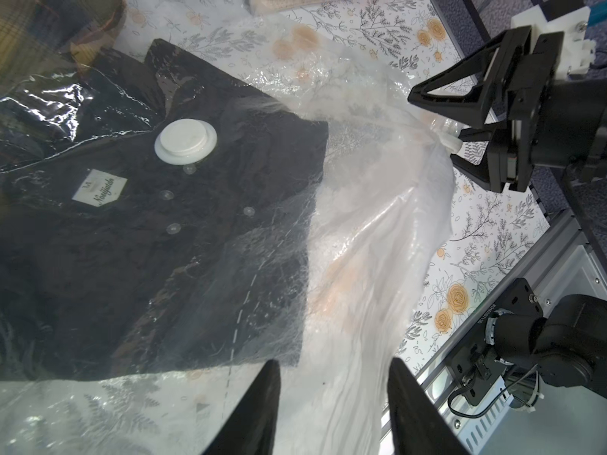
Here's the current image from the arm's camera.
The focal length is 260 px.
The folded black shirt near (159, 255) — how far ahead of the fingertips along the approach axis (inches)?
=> 5.1 in in the pointing direction.
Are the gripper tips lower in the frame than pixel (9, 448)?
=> No.
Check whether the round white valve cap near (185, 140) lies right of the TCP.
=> No
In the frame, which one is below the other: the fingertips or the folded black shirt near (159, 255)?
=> In the frame, the fingertips are below the folded black shirt near (159, 255).
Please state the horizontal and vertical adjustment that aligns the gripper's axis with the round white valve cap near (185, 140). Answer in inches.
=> Move the gripper 5.6 in left and 1.7 in up.
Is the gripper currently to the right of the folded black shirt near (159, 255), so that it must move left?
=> Yes
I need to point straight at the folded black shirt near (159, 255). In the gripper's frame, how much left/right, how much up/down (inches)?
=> To line the gripper up with the folded black shirt near (159, 255) in its own frame, it should move 6.0 in left and 1.5 in down.
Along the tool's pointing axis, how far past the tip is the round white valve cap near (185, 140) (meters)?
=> 0.200 m forward.
